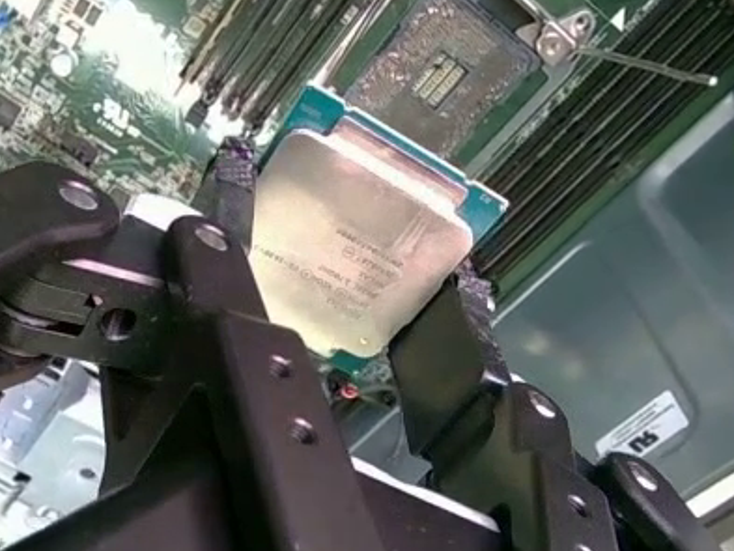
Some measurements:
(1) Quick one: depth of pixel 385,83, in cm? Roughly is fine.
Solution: Roughly 29 centimeters.
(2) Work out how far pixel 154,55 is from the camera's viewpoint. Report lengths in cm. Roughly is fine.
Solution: Maybe 28 centimeters.
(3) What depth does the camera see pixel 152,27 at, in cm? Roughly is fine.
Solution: Close to 27 centimeters.
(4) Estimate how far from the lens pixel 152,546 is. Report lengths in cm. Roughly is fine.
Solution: The depth is 6 centimeters.
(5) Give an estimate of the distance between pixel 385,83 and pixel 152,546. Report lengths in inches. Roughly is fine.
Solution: Roughly 10 inches in a straight line.
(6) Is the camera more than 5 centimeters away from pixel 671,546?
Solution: yes
